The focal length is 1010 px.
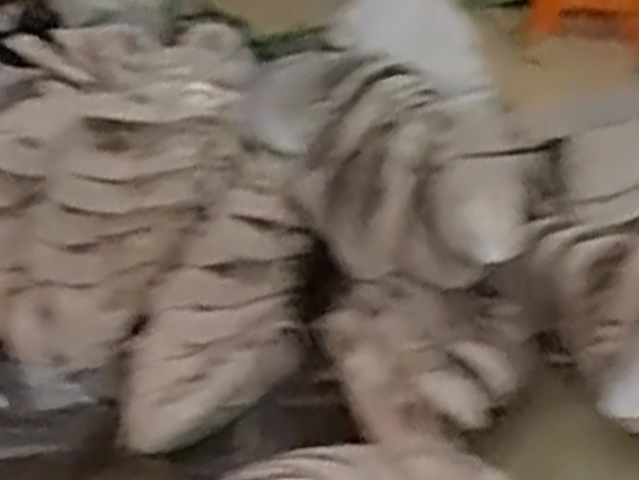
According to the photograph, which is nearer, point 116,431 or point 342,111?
point 116,431

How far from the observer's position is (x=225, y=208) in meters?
1.22

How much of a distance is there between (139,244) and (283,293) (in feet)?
0.61

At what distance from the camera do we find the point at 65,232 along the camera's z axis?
1144mm

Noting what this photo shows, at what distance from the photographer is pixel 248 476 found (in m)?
0.98

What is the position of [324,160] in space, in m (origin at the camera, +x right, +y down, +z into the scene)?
(0.006, -0.097, 1.239)

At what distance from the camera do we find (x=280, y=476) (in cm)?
97.0

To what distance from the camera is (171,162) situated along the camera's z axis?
117.0 cm

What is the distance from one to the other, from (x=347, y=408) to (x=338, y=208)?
24.2 cm

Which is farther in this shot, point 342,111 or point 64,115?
point 342,111

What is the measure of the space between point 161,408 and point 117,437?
61mm

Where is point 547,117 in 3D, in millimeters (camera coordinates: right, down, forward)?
(284, -153, 1293)

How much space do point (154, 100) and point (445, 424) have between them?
50.8cm

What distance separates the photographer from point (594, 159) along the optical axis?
4.188ft

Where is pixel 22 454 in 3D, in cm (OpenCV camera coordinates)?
(-34.5, 25.0, 115.4)

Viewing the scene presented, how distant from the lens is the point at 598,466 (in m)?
1.08

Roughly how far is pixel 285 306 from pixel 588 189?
1.317ft

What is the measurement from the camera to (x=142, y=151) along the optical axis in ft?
3.75

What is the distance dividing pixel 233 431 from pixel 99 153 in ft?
1.18

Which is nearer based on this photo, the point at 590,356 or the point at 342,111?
the point at 590,356

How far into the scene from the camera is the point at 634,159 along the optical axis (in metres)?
1.26
